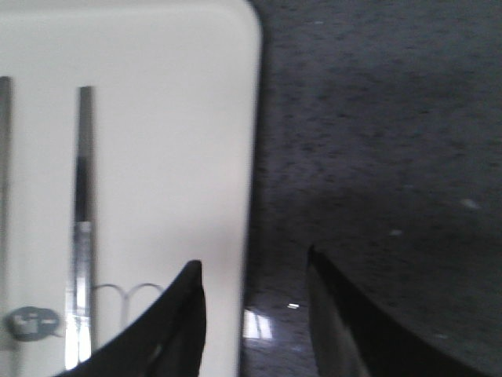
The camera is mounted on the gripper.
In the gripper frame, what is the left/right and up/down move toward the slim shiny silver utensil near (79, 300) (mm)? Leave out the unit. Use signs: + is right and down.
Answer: -94, 62
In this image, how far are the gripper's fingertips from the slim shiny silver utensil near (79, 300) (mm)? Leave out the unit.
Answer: 134
